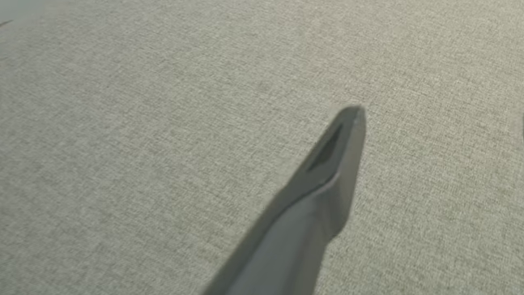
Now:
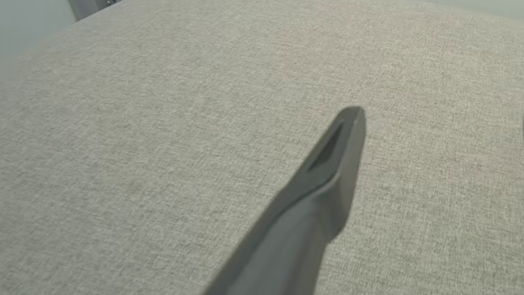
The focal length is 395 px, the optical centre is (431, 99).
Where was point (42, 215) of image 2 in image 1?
[185, 97]
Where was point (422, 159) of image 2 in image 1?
[516, 107]
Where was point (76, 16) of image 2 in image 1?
out of view
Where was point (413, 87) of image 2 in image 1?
[508, 43]
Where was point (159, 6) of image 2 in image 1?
out of view
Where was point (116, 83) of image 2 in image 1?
out of view
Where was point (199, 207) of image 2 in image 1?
[319, 113]
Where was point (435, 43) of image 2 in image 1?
out of view
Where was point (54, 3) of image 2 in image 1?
out of view
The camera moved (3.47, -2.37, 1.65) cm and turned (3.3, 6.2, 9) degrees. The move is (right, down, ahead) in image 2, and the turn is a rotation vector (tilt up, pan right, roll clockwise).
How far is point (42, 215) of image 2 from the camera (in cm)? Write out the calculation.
Match in image 1: (185, 97)
Lens distortion: too large to triangulate
Depth by eye ≈ 18.9 cm
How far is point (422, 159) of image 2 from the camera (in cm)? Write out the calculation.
Match in image 1: (516, 107)
Lens distortion: small
With the camera's turn undone = (516, 107) rotated by (-3.3, -6.2, -9) degrees = (474, 120)
Shift in x = 474 - 422 = 52 px
Pixels from centre = 474 - 431 = 43 px
Depth = (focal length * move right - pixels from centre * move ahead) / shift = (395 * 3.47 - 43 * 1.65) / 52 = (1370.65 - 70.95) / 52 = 1299.7 / 52 = 25.0 cm
